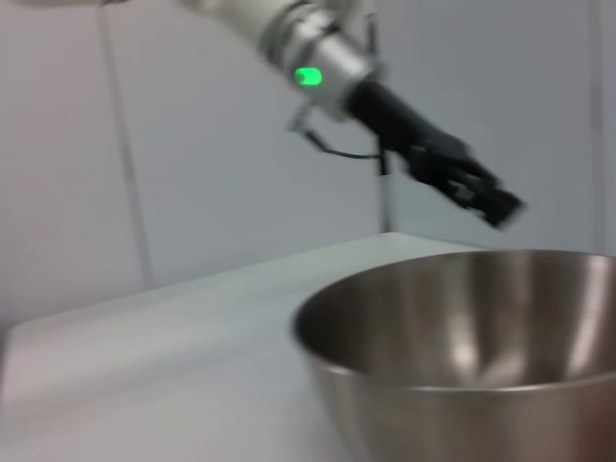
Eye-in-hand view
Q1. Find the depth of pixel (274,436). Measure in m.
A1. 0.463 meters.

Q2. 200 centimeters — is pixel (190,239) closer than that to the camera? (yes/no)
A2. Yes.

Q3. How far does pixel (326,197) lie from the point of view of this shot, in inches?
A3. 40.0 inches.

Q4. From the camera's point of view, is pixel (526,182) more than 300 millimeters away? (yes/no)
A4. Yes.

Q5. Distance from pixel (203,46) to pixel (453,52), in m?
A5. 0.378 meters.

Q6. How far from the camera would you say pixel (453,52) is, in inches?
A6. 31.1 inches.

